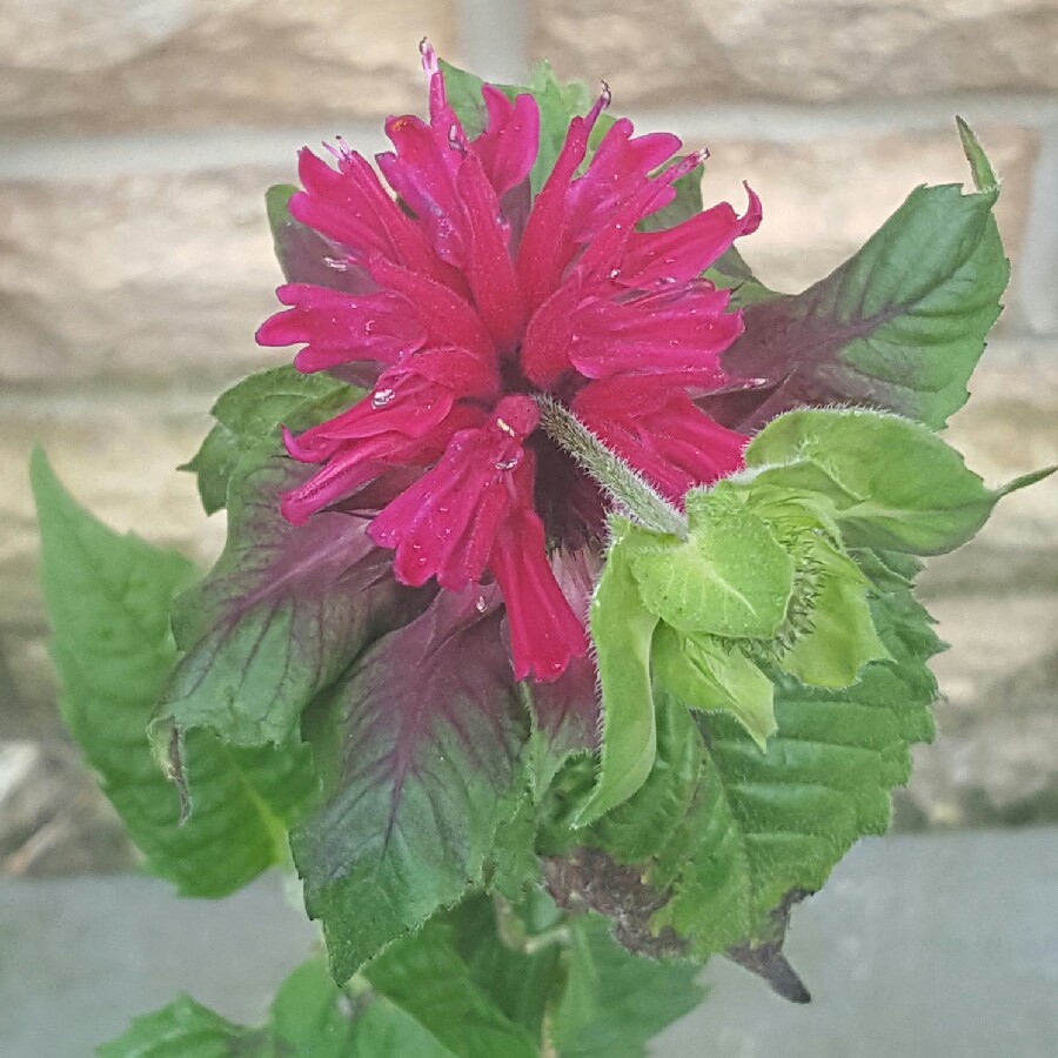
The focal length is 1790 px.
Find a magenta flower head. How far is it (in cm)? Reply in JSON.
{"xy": [502, 348], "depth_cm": 16.6}
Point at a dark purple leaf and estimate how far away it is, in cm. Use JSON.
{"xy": [415, 778], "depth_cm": 16.8}
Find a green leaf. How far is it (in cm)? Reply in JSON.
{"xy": [122, 701], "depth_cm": 22.8}
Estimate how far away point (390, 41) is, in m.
0.268
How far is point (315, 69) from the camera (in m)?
0.272
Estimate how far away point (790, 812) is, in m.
0.195
